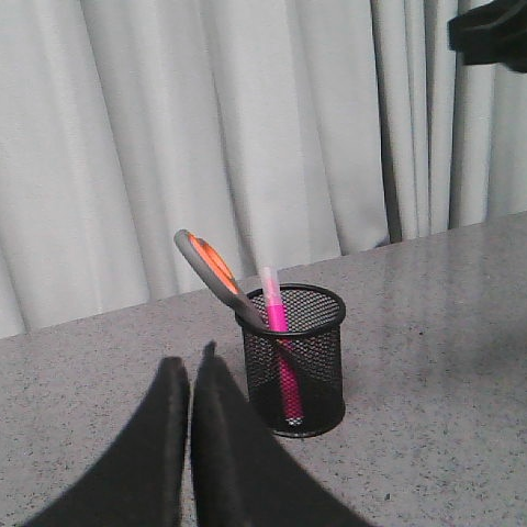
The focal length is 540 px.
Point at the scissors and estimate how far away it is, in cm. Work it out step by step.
Location: (206, 262)
Endpoints: (180, 229), (259, 328)
Size in pixels = √((259 - 180)² + (328 - 229)²) = 127 px
Actual size ≈ 9.9 cm
Distance from the camera = focal length × actual size / size in pixels = 540 × 9.9 / 127 = 42.1 cm
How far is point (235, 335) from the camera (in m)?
0.60
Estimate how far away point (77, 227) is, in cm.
65.2
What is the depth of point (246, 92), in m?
0.67
